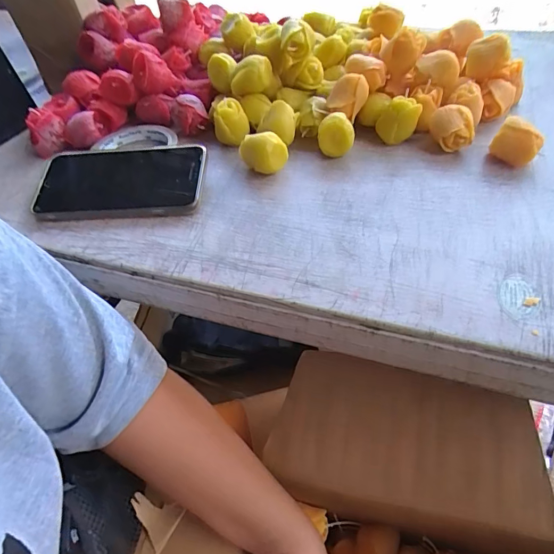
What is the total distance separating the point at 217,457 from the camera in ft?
1.05

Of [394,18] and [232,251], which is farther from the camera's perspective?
[394,18]

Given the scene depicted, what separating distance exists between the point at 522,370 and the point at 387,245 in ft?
0.42

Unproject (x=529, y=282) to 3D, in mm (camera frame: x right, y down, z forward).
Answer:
(180, 4, 291)

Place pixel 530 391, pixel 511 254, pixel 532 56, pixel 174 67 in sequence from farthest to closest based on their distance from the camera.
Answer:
pixel 532 56, pixel 174 67, pixel 511 254, pixel 530 391

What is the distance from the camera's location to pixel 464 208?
1.130 feet

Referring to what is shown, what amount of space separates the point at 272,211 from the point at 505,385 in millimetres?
223

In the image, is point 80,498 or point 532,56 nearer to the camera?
point 80,498

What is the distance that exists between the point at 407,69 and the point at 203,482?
0.44m

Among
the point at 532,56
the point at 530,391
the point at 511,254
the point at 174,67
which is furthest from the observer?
the point at 532,56

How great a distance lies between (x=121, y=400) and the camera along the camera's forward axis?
1.055ft

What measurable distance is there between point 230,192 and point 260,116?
9.9 cm

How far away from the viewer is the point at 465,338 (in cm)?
26.8

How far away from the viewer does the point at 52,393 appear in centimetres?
27.7

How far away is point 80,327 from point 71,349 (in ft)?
0.06

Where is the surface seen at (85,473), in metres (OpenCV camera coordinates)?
(-0.152, 0.156, 0.333)

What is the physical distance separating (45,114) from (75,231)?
15.9cm

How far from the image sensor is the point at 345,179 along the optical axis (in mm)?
388

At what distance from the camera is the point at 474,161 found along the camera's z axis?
1.292ft

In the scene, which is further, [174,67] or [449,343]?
[174,67]

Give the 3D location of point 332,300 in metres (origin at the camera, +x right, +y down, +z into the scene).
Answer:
(0.041, 0.017, 0.299)

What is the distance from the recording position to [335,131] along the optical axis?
390 millimetres

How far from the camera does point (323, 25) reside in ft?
1.75
